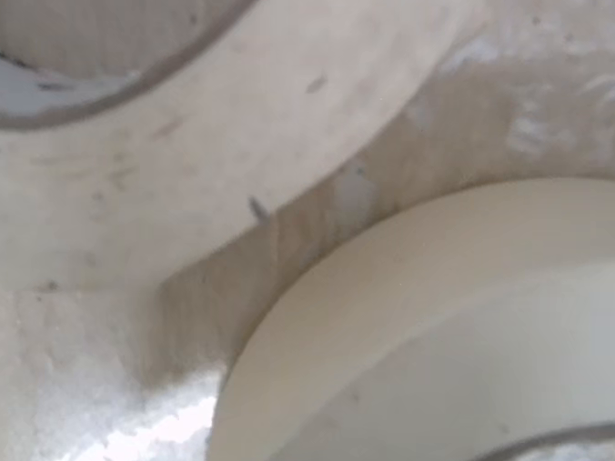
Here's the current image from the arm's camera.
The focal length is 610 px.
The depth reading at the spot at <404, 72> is 0.064 m.
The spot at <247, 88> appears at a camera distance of 0.064 m.
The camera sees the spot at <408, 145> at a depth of 0.103 m.
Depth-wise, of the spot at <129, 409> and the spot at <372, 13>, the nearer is the spot at <372, 13>.
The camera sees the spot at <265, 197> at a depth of 0.067 m.
